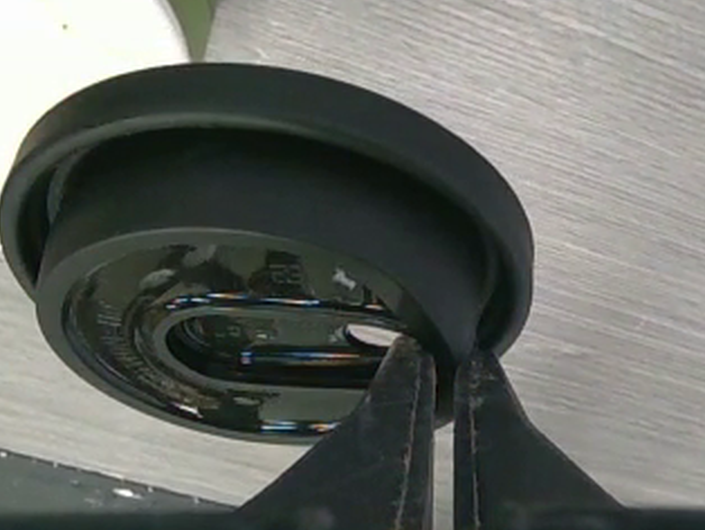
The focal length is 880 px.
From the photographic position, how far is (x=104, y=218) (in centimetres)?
12.6

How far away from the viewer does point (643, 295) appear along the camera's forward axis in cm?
36.8

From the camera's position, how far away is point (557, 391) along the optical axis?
0.401m

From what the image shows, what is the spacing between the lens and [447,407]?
10.6cm

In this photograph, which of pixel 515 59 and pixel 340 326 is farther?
pixel 515 59

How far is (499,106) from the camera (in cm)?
32.2

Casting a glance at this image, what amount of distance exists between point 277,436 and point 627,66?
8.23 inches

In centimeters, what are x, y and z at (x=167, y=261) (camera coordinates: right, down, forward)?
(-2.7, -0.1, 13.5)

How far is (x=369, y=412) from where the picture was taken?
10.5 centimetres

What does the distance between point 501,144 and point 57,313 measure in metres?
0.224

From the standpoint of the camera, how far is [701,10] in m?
0.296

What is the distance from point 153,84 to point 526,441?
0.227 ft

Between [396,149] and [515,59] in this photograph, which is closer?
[396,149]

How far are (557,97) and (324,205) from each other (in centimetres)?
21.9

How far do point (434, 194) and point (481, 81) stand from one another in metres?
0.199

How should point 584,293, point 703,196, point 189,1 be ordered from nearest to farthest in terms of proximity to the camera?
point 189,1 < point 703,196 < point 584,293

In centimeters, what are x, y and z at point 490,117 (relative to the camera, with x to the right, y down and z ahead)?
(5.2, -5.5, 32.5)

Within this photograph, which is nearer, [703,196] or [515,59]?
[515,59]

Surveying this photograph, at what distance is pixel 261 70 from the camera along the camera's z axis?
4.77 inches

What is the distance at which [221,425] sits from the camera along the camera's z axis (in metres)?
0.169

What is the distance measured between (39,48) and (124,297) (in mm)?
88

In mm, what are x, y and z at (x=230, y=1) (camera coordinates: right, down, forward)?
(-41, -90, 307)

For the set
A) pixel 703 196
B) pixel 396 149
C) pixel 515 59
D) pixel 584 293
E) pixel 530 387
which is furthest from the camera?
pixel 530 387
